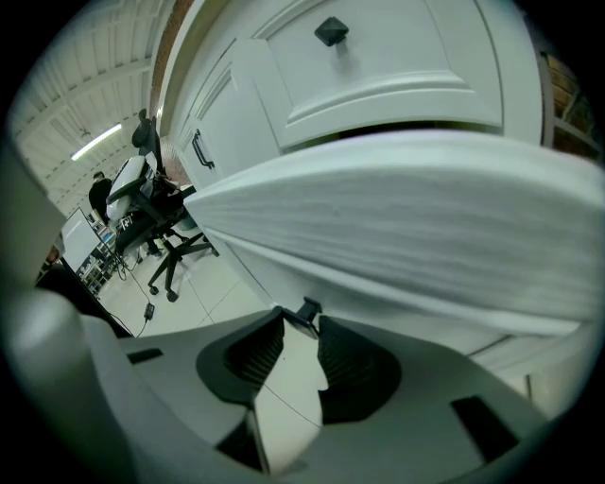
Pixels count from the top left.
Input: the point at x=182, y=148 further from lens than the point at x=212, y=248
Return a boolean.
Output: False
Input: the point at x=222, y=318 further from lens than the point at x=235, y=130
Return a boolean.
Output: True
Input: the point at x=220, y=281 further from lens than the point at x=224, y=115
Return a boolean.
Output: True
Input: Compute the depth of the point at x=174, y=264 in camera coordinates. (Unit: inches) Round it.
Output: 30 inches.
